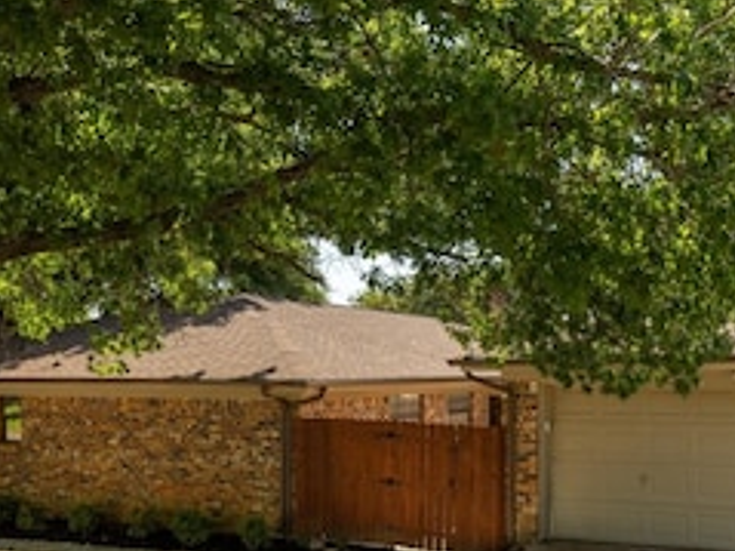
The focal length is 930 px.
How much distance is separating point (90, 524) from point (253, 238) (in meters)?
8.70

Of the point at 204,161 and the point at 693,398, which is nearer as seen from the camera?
the point at 204,161

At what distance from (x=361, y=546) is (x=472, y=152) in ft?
28.3

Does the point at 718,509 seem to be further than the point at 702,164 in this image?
Yes

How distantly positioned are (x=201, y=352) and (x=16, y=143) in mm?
9342

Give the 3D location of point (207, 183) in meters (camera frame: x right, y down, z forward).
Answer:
(-1.13, -0.65, 7.35)

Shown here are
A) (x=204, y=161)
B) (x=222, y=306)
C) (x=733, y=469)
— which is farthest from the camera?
(x=222, y=306)

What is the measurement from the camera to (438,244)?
7.67 m

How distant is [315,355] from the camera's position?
14.5 metres

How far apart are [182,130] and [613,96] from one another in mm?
3119

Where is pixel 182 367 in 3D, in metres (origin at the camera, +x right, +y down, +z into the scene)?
(-2.65, 1.43, 14.41)

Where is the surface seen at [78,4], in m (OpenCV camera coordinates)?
(-1.37, -1.30, 5.08)

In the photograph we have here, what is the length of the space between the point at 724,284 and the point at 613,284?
822 millimetres

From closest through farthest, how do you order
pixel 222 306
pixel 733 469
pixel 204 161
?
pixel 204 161 < pixel 733 469 < pixel 222 306

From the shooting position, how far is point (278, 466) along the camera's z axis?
1330 centimetres

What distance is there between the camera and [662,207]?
6087 millimetres

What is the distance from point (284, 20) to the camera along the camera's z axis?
6986 mm

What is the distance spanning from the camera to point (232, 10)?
656 cm

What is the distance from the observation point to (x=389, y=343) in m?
17.2

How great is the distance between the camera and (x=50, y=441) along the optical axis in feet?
51.8

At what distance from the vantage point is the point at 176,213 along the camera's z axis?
7.13 m

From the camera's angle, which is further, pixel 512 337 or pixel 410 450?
pixel 410 450

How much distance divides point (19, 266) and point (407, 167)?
287 inches
